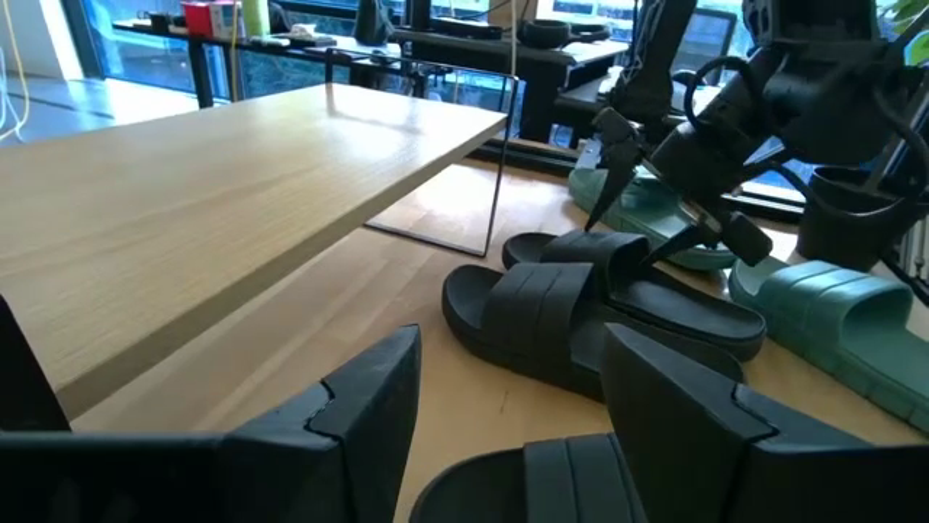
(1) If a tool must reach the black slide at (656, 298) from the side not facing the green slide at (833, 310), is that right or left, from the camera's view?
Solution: left
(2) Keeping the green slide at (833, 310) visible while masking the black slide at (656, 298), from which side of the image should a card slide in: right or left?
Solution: left
